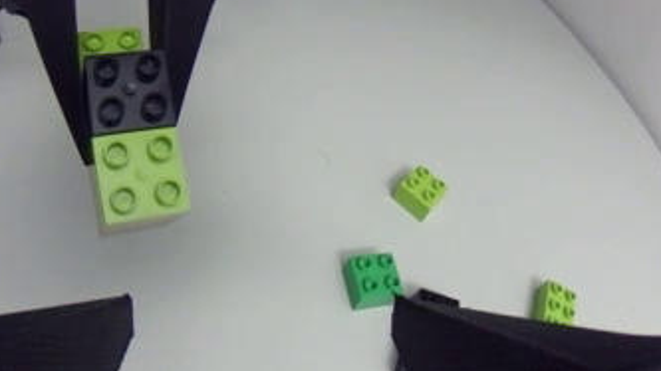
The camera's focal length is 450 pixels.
Input: Can you estimate how wide the small green brick seen at 137,171 actually is?
Output: 0.031 m
Input: What is the distance between the camera and the small green brick seen at 137,171?
Output: 0.151 m
